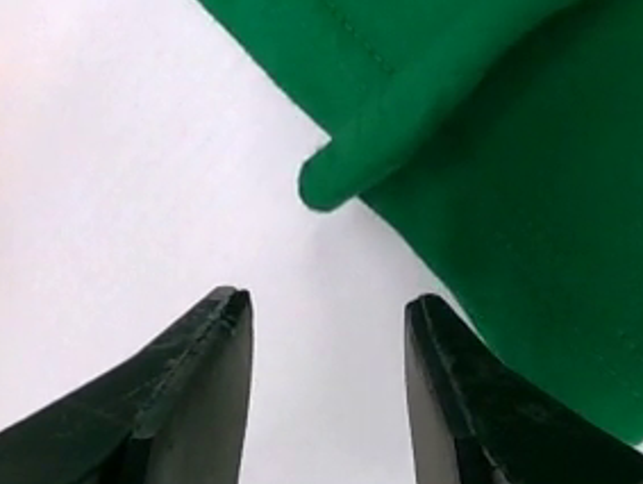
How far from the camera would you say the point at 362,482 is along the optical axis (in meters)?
0.220

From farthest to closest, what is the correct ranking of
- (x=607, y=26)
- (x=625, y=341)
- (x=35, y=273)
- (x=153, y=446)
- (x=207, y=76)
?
(x=35, y=273), (x=207, y=76), (x=625, y=341), (x=607, y=26), (x=153, y=446)

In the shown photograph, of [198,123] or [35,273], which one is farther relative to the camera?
[35,273]

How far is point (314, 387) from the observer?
0.212m

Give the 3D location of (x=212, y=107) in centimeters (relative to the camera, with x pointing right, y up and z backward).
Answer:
(-2.2, 2.8, -18.4)

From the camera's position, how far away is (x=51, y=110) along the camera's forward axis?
8.30 inches

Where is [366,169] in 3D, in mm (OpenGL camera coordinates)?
(8, 13, -153)

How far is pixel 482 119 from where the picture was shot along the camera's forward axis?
0.482 feet

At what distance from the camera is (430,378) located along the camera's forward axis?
0.384 ft

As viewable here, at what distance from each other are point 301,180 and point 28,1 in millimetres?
84

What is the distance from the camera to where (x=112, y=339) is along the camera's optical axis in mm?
246

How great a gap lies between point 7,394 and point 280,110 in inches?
6.61

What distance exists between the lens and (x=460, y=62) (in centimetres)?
14.2

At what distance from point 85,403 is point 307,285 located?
0.103 meters

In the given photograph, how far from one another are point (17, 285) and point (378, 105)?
146mm

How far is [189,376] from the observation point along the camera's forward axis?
0.109 m

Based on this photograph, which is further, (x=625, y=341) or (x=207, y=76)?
(x=207, y=76)

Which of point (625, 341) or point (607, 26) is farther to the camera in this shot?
point (625, 341)

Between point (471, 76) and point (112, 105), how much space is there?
0.091m

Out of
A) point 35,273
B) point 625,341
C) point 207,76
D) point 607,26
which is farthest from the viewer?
point 35,273

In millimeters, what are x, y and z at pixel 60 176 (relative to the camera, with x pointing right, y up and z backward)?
(-64, 16, -222)

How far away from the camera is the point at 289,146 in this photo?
0.586 ft

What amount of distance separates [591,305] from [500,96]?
1.55 inches
